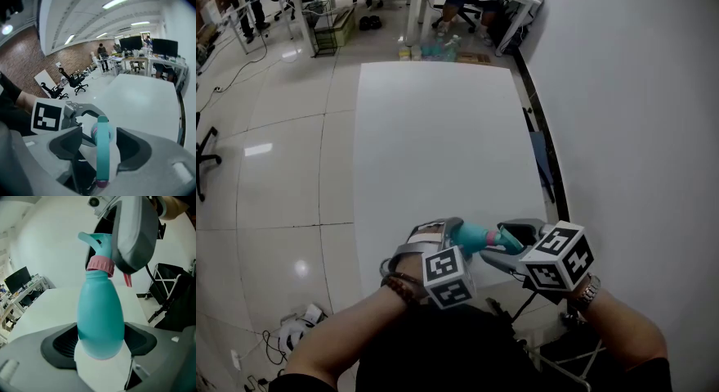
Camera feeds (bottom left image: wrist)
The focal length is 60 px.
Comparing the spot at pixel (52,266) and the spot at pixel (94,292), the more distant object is the spot at pixel (52,266).
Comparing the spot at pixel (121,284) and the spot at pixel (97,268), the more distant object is the spot at pixel (121,284).
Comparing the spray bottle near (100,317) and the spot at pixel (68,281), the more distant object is the spot at pixel (68,281).
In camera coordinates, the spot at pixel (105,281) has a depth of 8 cm.
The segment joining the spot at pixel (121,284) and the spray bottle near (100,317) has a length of 119 cm.
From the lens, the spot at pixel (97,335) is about 7 cm away.
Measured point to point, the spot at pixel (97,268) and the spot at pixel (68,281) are 142 cm apart.
